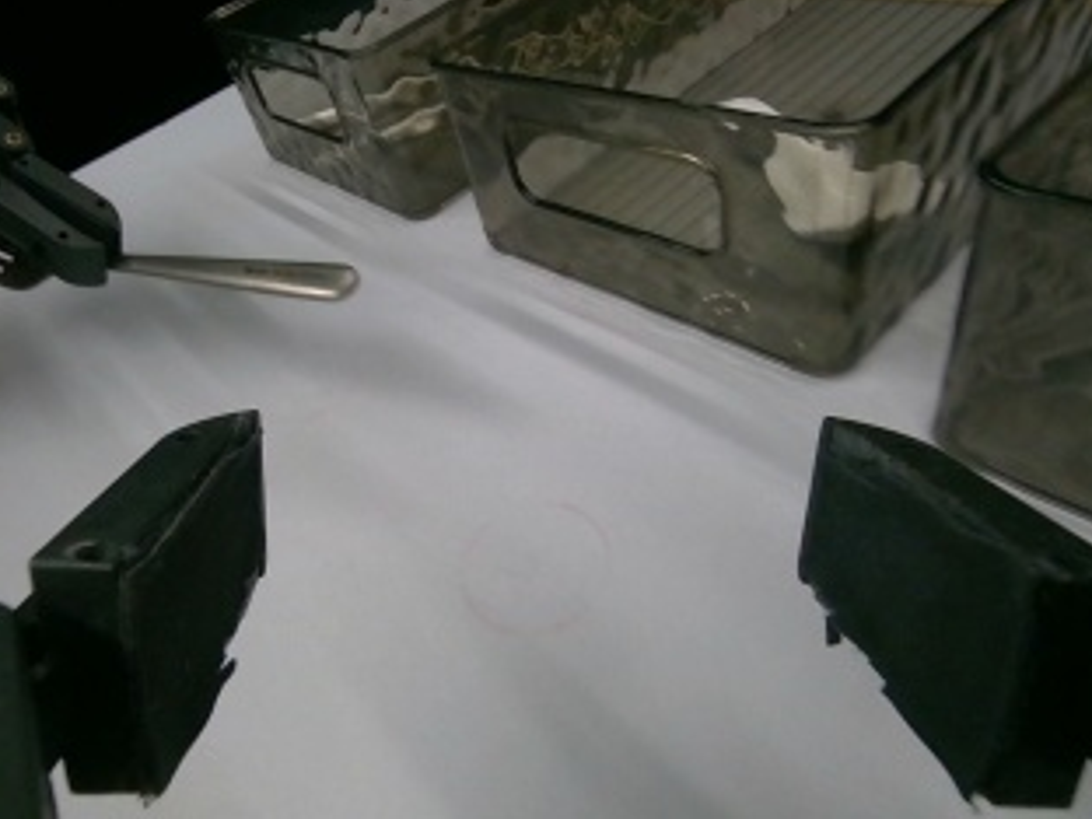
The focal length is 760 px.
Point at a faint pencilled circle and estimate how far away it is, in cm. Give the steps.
Pixel: (537, 554)
Opposite edges: (463, 568), (603, 568)
Apparent size = 603 - 463 = 140 px
Physical size ≈ 3.7 cm
Depth = focal length · physical size / apparent size = 760 · 3.7 / 140 = 20.1 cm
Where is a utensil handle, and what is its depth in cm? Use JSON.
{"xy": [313, 281], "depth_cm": 21.6}
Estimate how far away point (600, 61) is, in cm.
31.2
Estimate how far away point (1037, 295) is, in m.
0.144
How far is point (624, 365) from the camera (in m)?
0.239
